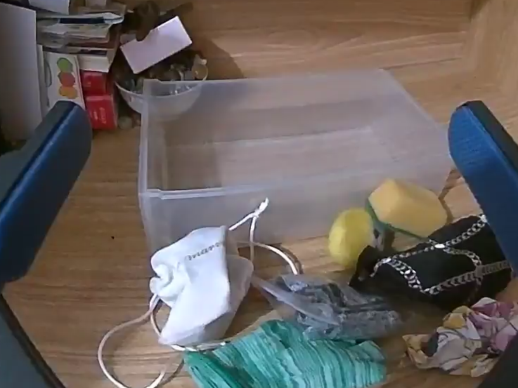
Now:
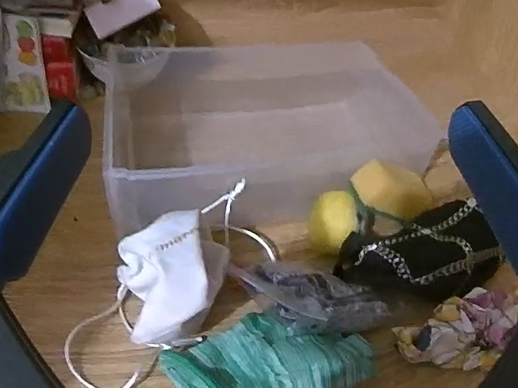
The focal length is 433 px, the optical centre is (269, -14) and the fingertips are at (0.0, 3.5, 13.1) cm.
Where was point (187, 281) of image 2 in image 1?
[211, 287]
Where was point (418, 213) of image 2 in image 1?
[434, 230]
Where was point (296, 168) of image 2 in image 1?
[319, 189]
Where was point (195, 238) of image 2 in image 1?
[220, 250]
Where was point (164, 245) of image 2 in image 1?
[191, 256]
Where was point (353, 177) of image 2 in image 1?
[371, 195]
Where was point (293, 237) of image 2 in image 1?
[315, 253]
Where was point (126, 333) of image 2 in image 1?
[155, 337]
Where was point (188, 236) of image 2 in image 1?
[213, 248]
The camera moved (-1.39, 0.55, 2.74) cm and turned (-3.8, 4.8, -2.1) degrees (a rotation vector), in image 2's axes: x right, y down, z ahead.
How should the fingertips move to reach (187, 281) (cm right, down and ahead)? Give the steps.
Same point in image 1: (211, 287)
Lens distortion: too large to triangulate
Depth ≈ 18.0 cm
Right of the camera ≈ -4.2 cm
Down from the camera ≈ 15.0 cm
From the fingertips = (right, down, depth) − fingertips = (-4.2, 15.0, 18.0) − (0.0, 3.5, 13.1) = (-4.2, 11.5, 4.9) cm
Between the fingers? no
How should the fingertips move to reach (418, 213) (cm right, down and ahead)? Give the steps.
Same point in image 1: (434, 230)
Lens distortion: too large to triangulate
Depth ≈ 27.0 cm
Right of the camera ≈ 10.8 cm
Down from the camera ≈ 16.5 cm
From the fingertips = (right, down, depth) − fingertips = (10.8, 16.5, 27.0) − (0.0, 3.5, 13.1) = (10.8, 13.0, 13.9) cm
Between the fingers? no
